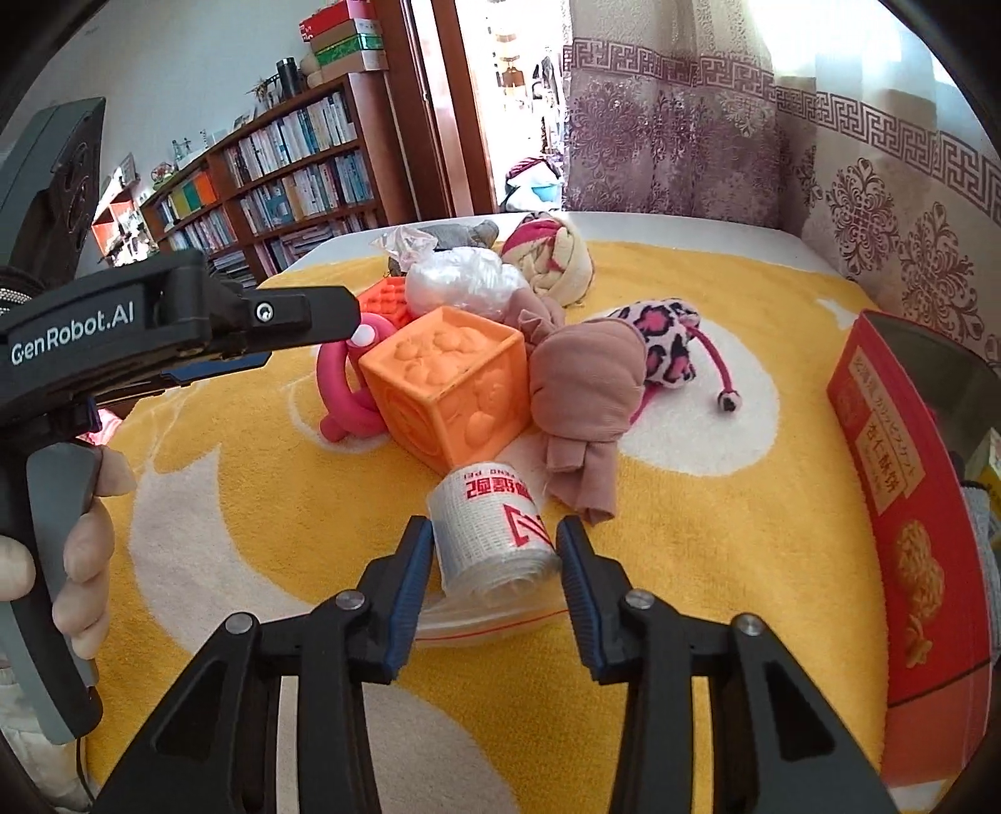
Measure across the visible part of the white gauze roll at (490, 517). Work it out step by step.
True span ~ 4.7 cm
Opposite edges: (481, 463), (506, 605)
Span in the image = sqrt((506 - 481)**2 + (605 - 463)**2) = 144 px
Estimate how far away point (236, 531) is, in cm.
16.6
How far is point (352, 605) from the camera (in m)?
0.07
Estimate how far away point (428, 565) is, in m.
0.10
